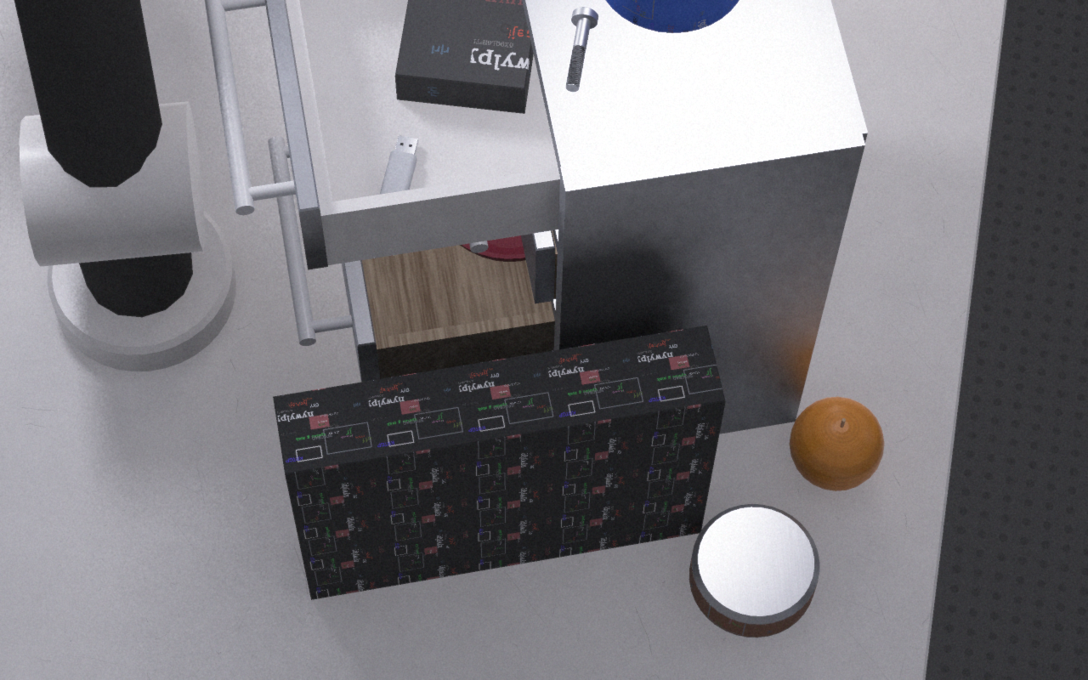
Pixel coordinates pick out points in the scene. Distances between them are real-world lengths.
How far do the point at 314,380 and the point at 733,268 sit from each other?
37.2 cm

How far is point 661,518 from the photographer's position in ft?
5.378

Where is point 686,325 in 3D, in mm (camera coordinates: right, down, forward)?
(89, -9, 1546)

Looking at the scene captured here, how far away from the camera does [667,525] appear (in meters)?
1.654

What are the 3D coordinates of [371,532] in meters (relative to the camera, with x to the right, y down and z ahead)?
(-0.110, 0.122, 1.567)

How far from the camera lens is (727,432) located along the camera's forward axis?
1.711 metres

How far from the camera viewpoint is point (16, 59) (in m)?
1.839

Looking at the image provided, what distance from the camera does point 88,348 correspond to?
170.9 cm

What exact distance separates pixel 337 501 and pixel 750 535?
296 mm

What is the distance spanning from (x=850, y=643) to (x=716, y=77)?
0.443 metres

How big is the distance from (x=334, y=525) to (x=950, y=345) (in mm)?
476

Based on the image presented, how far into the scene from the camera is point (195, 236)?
1.593 metres

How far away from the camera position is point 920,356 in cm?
174.0

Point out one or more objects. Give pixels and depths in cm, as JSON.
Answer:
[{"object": "can", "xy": [754, 570], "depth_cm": 163.0}, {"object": "USB stick", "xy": [400, 166], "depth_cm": 145.9}]

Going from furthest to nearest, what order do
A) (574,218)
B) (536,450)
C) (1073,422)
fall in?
(1073,422) > (536,450) > (574,218)

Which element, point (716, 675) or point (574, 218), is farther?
point (716, 675)

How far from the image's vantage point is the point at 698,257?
146.5 centimetres
